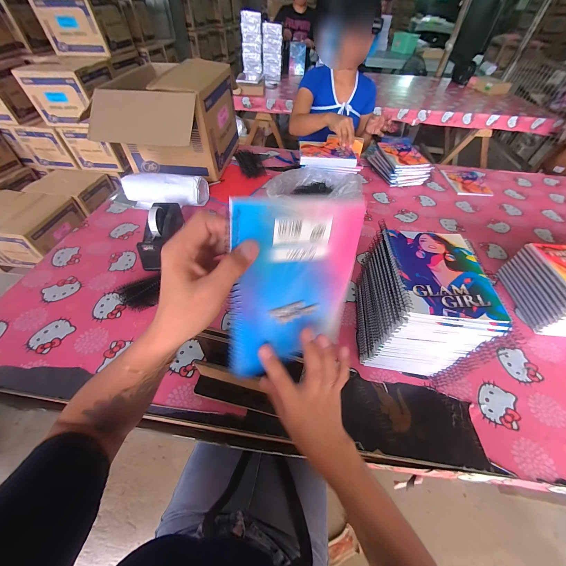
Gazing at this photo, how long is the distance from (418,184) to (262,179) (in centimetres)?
67.0

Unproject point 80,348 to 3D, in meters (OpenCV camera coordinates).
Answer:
(-0.444, 0.145, 0.541)

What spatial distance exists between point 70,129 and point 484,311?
2.76 meters

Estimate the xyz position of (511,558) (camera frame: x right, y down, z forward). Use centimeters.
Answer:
(93.1, 112.2, 100.4)

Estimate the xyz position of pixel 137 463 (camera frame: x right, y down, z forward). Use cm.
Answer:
(-70.4, 86.9, 118.8)

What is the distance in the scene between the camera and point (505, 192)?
3.515 ft

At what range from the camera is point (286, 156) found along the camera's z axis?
3.911ft

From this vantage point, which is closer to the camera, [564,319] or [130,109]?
[564,319]

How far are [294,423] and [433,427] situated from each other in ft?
1.09

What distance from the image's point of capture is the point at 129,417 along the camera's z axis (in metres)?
0.31

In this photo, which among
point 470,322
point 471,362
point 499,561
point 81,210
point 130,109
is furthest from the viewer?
point 81,210

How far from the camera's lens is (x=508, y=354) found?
22.26 inches

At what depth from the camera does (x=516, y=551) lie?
3.307 ft

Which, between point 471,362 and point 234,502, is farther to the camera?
point 234,502

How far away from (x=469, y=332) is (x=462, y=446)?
23.4 centimetres

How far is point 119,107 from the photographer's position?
81.0cm

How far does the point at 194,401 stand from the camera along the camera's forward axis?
0.48m

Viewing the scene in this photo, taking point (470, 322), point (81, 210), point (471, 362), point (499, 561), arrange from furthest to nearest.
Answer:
1. point (81, 210)
2. point (499, 561)
3. point (471, 362)
4. point (470, 322)

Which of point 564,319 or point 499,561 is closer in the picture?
point 564,319

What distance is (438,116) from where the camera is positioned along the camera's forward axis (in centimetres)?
188.3

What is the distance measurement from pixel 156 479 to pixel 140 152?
1.37m

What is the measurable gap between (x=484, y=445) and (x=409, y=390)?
144 mm

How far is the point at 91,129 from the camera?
31.81 inches
